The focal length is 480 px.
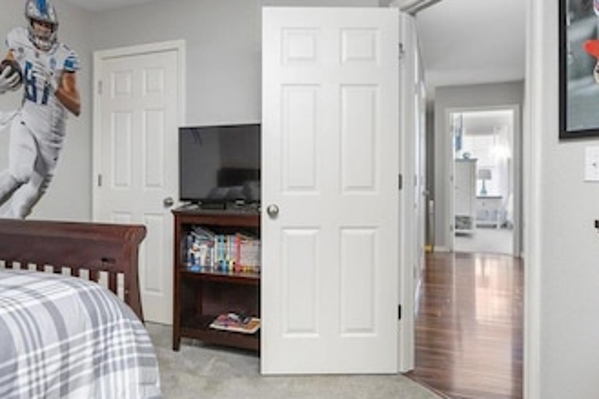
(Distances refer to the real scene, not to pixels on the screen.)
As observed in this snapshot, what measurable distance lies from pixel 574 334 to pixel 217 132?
86.1 inches

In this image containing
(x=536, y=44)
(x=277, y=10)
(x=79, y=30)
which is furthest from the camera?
(x=79, y=30)

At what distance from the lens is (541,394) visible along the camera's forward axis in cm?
207

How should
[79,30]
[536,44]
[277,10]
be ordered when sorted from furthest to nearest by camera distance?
[79,30] → [277,10] → [536,44]

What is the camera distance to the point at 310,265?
9.05ft

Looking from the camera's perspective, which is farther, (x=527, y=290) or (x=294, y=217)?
(x=294, y=217)

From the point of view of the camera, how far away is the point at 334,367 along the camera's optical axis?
2781mm

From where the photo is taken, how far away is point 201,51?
132 inches

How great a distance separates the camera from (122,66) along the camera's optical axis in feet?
11.6

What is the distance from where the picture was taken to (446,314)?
406 cm

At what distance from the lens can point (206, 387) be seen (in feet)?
8.26

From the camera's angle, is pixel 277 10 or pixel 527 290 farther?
pixel 277 10

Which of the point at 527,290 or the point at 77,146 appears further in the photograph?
the point at 77,146

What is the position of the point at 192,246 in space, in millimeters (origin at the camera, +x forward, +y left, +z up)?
(3063, 716, -297)

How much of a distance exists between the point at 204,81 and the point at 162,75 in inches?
14.3

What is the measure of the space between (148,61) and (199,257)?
1.58m

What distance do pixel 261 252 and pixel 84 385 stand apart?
51.9 inches

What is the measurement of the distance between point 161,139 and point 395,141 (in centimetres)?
174

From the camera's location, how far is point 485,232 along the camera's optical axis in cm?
1008

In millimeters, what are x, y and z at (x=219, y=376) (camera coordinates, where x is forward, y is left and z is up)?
(2669, 461, -961)

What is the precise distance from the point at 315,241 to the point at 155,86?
5.78 feet

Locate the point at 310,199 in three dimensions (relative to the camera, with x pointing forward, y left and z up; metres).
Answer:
(2.73, -0.04, 0.01)

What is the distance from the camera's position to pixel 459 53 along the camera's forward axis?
5327mm
